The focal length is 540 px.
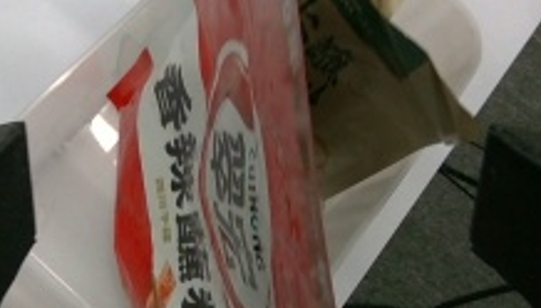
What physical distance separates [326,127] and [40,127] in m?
0.141

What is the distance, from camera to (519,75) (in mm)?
1186

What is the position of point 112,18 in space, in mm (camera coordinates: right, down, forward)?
(-95, -81, 310)

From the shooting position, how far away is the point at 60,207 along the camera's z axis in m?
0.279

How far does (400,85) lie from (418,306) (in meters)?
0.901

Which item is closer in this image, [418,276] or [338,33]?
[338,33]

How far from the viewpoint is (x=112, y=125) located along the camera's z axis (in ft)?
0.969

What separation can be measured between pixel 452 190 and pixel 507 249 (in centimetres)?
104.6

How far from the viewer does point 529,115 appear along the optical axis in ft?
3.838

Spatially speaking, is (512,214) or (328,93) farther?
(328,93)

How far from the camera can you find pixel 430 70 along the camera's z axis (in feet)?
0.534

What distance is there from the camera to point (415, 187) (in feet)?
1.112

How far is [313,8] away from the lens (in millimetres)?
215

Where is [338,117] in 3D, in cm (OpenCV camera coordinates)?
(2.9, -1.6, 23.7)

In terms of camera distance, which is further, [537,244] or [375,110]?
[375,110]

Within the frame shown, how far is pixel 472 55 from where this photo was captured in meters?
0.267

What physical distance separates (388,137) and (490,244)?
5.11 inches

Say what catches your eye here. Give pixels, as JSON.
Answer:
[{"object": "red pouch", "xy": [239, 190]}]
